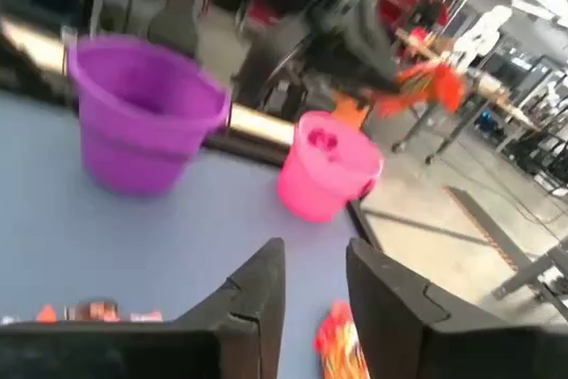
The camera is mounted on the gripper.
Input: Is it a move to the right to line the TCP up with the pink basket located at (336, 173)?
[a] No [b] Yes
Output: [b] Yes
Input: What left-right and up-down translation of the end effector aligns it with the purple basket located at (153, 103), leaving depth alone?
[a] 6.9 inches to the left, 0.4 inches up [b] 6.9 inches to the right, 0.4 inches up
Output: [a] 6.9 inches to the left, 0.4 inches up
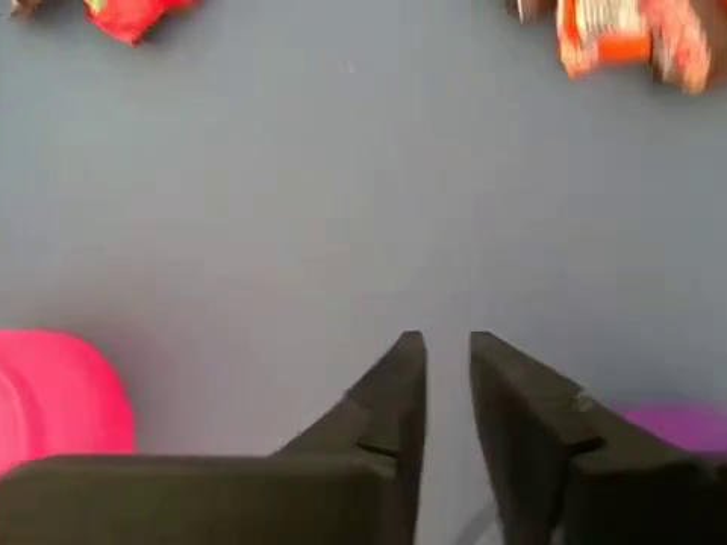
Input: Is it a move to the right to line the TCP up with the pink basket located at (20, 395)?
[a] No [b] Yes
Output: [a] No
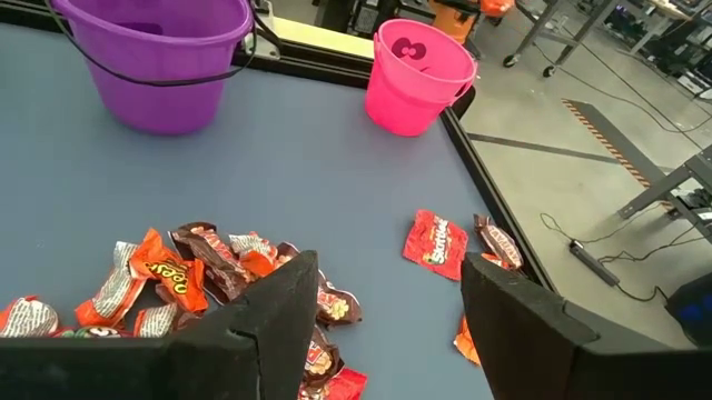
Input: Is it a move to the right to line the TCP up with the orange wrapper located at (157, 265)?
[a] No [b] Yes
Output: [a] No
